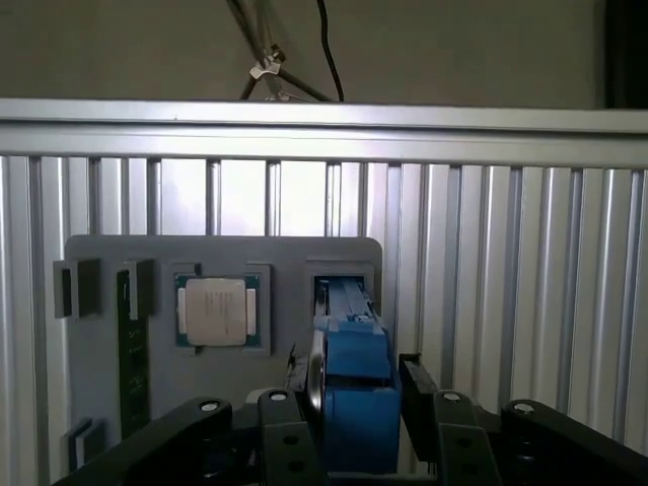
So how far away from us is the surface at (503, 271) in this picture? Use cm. 26.4 centimeters.
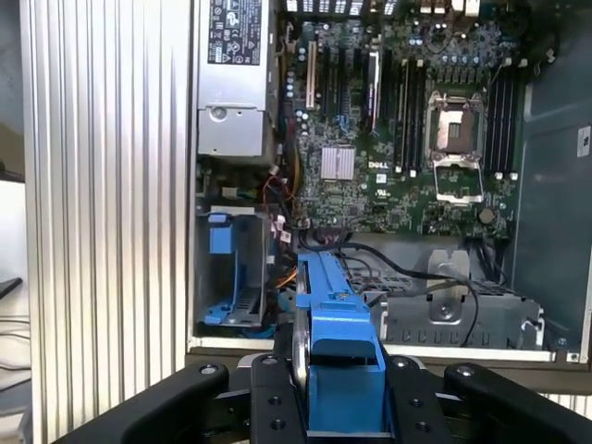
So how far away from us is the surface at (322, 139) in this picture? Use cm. 48.9 centimeters.
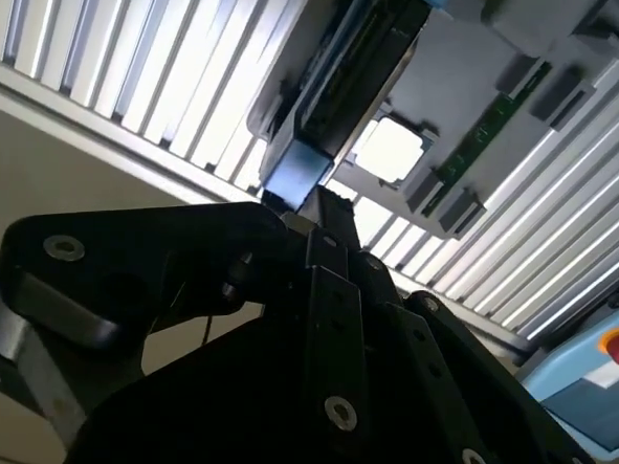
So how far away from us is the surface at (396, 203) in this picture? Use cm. 35.4 centimeters.
